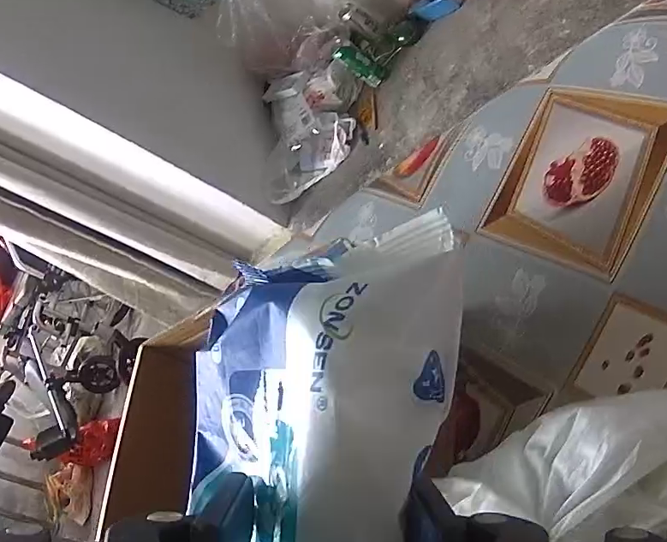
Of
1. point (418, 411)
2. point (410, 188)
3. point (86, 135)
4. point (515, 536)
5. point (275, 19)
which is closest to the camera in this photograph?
point (515, 536)

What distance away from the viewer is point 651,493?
22.3cm

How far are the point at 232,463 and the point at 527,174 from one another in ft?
1.284

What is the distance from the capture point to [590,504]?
0.230 m

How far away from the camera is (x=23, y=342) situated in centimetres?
214.5

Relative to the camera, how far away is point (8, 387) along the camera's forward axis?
206.4 centimetres

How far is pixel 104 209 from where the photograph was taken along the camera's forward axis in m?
1.713

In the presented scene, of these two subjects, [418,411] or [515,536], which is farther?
[418,411]

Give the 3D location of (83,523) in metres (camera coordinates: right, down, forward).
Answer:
(-0.954, 0.942, 2.167)

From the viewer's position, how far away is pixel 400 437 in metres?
0.115

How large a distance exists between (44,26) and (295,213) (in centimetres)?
89.3

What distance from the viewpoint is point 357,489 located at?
0.367 feet

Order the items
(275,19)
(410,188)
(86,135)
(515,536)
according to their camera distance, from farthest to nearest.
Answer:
1. (275,19)
2. (86,135)
3. (410,188)
4. (515,536)

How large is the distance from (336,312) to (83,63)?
1.686m

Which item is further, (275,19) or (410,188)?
(275,19)

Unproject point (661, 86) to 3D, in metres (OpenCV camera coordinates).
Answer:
(0.227, -0.133, 0.393)

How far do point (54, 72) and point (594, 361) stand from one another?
1.539m

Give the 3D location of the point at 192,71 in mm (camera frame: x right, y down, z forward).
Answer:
(-415, -601, 1821)

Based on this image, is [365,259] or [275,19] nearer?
[365,259]

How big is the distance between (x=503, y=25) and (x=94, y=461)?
79.84 inches

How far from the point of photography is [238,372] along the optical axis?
0.470 ft

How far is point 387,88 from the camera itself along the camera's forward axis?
173.7cm

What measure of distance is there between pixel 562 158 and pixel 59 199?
4.976 ft
